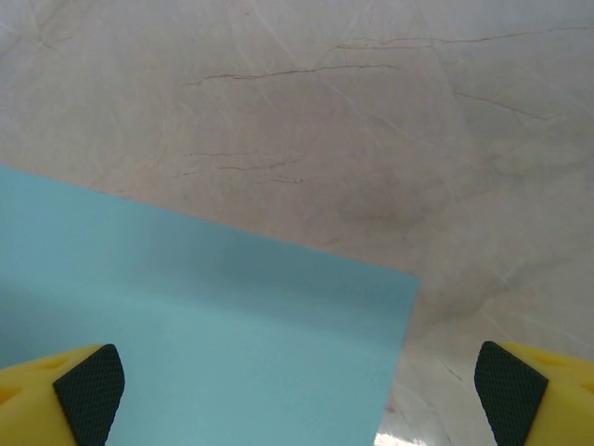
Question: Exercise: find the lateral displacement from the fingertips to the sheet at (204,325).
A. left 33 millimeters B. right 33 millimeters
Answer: A

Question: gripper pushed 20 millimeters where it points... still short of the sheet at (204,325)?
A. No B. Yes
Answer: B

